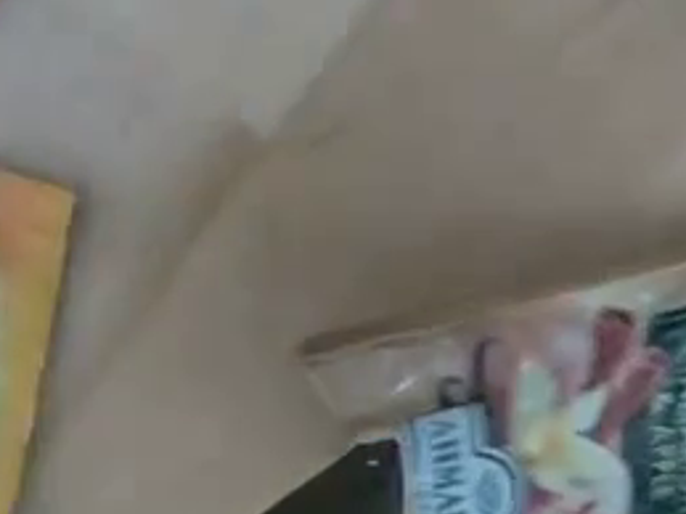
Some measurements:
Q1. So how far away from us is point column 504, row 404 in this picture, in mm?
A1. The depth is 126mm.

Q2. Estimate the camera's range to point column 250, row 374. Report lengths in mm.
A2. About 128mm.

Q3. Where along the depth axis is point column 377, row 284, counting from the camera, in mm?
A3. 126mm from the camera.

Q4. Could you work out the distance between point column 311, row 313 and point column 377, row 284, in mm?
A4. Close to 10mm.

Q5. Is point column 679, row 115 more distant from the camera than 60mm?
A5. Yes

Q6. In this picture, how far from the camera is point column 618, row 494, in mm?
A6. It's 132mm away.

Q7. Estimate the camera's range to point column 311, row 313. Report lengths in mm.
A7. Maybe 126mm.

